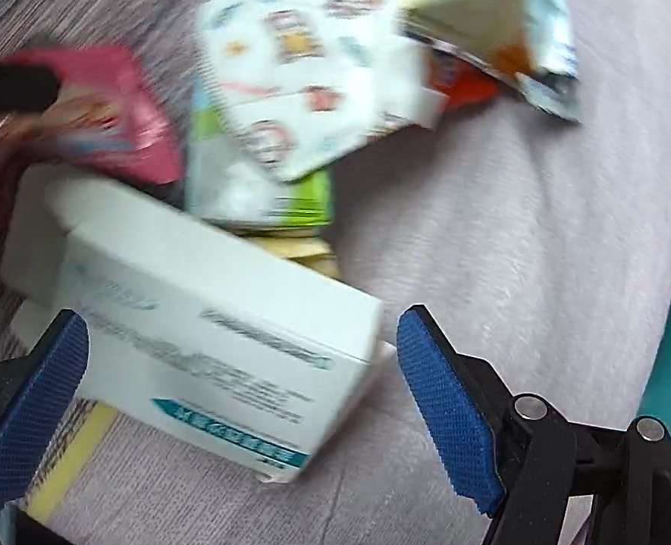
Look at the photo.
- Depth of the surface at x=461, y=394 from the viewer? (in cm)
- 8.6 centimeters.
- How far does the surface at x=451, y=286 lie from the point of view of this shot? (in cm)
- 21.3 centimeters.
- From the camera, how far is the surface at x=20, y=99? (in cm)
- 11.1 centimeters.
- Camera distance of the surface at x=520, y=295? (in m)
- 0.220 meters.
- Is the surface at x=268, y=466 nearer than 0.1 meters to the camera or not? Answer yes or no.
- No.
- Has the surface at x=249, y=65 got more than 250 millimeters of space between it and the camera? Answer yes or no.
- No.
